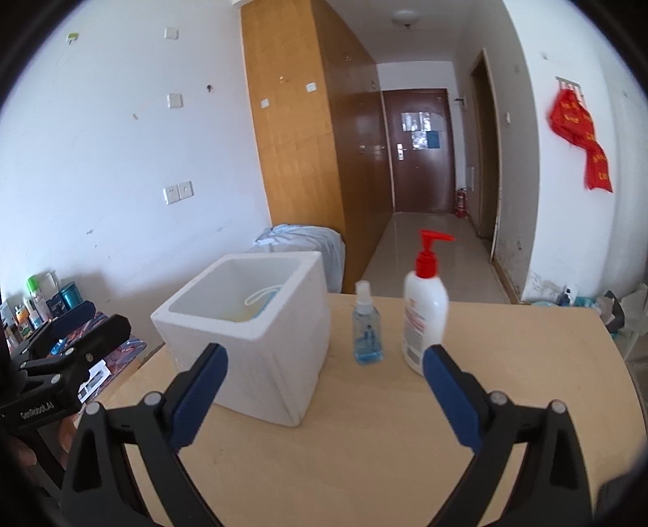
Measured across, the small blue spray bottle seen at (366, 330) comes to 3.9 cm.
The white pump bottle seen at (423, 314) has a depth from the camera of 26.9 cm.
The distance from the small blue spray bottle seen at (366, 330) to the white pump bottle seen at (423, 314) is 8.7 cm.
The small blue spray bottle seen at (366, 330) lies at roughly 32.7 cm from the camera.
